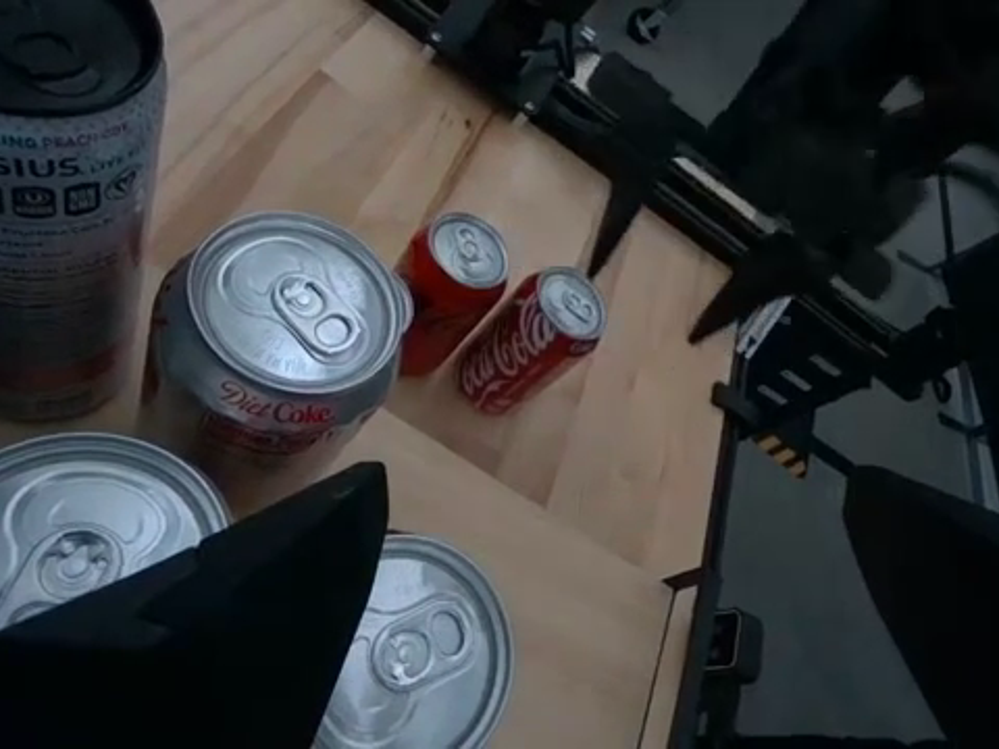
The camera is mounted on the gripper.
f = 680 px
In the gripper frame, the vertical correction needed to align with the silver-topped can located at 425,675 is 0.059 m down.
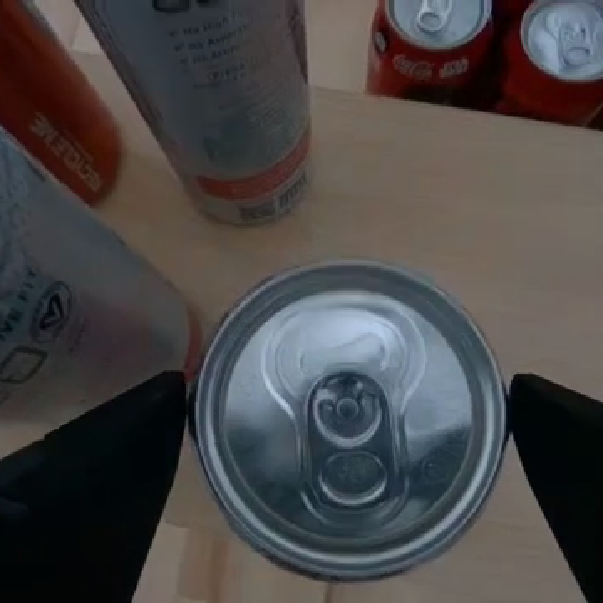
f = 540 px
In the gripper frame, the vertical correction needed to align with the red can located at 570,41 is 0.088 m up.
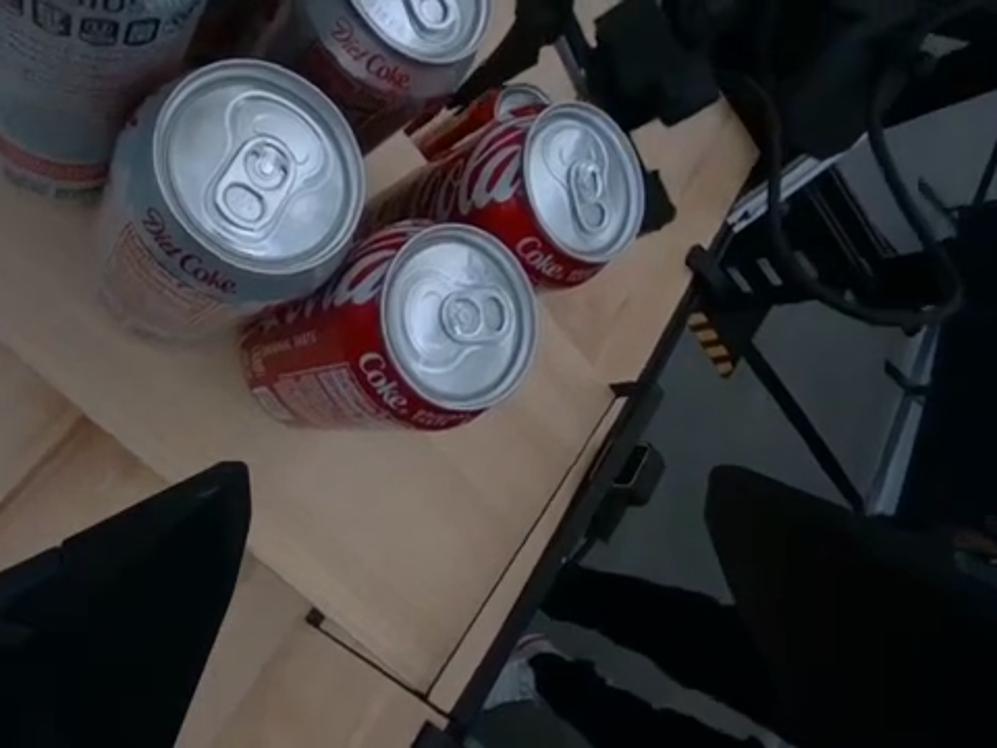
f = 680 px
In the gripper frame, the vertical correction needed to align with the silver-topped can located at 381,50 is 0.078 m up.
